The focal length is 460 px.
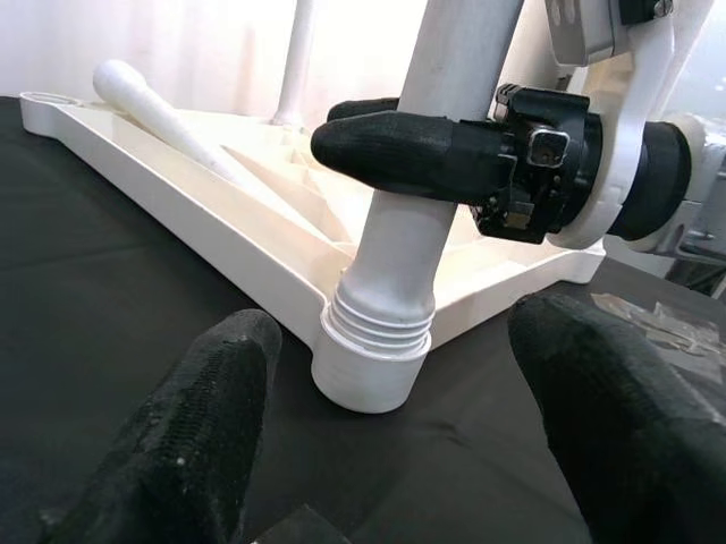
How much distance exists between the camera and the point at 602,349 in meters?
0.071

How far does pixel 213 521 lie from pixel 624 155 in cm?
16.2

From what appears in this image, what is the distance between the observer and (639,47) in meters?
0.150

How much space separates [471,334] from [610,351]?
271mm

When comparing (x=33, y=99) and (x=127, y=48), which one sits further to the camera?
(x=127, y=48)

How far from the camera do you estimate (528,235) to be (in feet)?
0.589

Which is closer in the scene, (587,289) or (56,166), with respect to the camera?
(56,166)

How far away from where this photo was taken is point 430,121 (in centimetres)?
16.2

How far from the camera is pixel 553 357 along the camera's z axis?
0.272 feet

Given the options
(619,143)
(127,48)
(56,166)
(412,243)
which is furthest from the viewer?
(127,48)

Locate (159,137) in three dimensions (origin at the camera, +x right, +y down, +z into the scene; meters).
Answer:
(-0.197, -0.127, 0.445)

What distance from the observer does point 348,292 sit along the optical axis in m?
0.214

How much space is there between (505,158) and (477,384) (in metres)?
0.168

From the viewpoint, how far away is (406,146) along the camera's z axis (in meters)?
0.160

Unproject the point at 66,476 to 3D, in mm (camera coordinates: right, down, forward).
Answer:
(-108, 75, 169)

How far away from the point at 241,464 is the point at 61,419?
0.516ft

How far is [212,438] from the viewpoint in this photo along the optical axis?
64 millimetres

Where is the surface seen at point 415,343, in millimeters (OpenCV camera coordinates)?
(24, 35, 220)

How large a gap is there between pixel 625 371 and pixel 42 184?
451mm

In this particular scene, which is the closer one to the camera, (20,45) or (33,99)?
(33,99)

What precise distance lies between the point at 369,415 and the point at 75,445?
0.129 meters

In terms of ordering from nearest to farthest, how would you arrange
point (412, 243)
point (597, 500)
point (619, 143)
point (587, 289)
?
point (597, 500) < point (619, 143) < point (412, 243) < point (587, 289)

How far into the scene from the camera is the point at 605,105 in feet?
0.547
